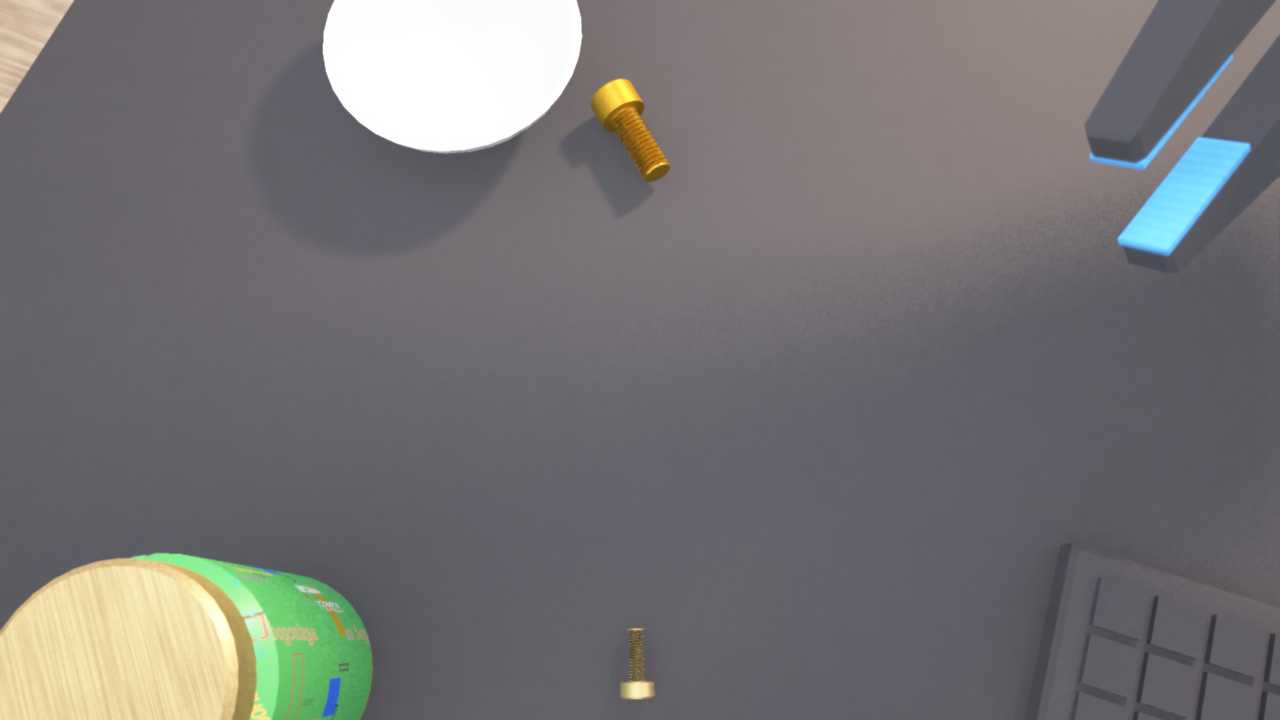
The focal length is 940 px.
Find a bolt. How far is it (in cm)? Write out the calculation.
Pixel: (636, 670)
Opposite edges: (637, 629), (637, 698)
Span in pixels = 698 - 629 = 69 px
True span ≈ 2.2 cm
Depth = focal length * true span / span in pixels = 940 * 2.2 / 69 = 30.0 cm
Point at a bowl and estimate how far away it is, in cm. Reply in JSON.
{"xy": [450, 67], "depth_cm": 38.8}
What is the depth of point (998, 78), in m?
0.388
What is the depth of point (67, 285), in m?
0.368
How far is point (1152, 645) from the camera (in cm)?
31.1
